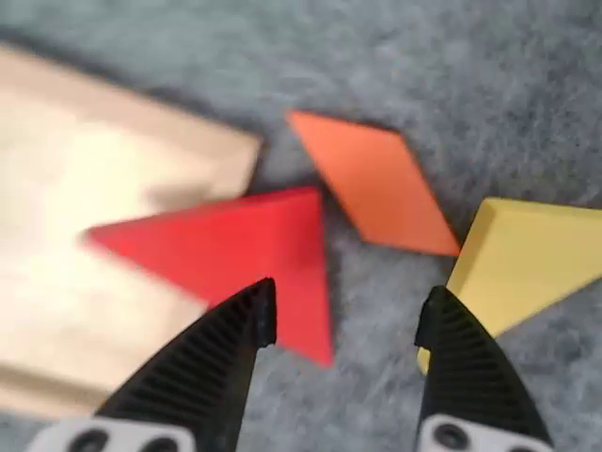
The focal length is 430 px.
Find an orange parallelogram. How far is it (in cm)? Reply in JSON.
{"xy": [377, 184], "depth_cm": 14.2}
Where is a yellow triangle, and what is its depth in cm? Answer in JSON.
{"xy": [521, 253], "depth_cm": 14.0}
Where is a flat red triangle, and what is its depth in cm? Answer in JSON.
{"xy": [236, 244], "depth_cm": 13.9}
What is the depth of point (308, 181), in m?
0.150
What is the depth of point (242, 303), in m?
0.112
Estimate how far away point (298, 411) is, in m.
0.180
